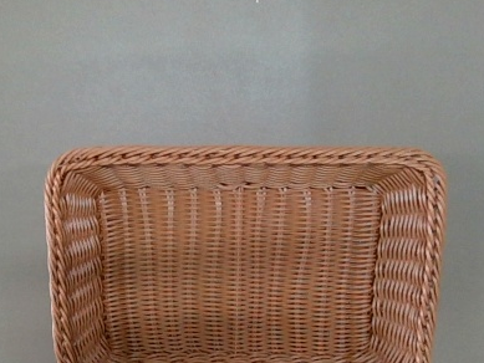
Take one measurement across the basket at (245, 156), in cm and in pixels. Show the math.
Physical size ≈ 34.0 cm
Edges: (50, 275), (438, 282)
Apparent size = √((438 - 50)² + (282 - 275)²) = 388 px
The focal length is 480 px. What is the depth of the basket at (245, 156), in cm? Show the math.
Depth = focal length · physical size / apparent size = 480 · 34.0 / 388 = 42.1 cm
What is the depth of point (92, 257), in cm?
46.7
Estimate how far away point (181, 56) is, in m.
0.450
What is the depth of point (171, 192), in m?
0.467
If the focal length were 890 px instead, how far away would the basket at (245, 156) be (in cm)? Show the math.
Depth = focal length · physical size / apparent size = 890 · 34.0 / 388 = 78.0 cm
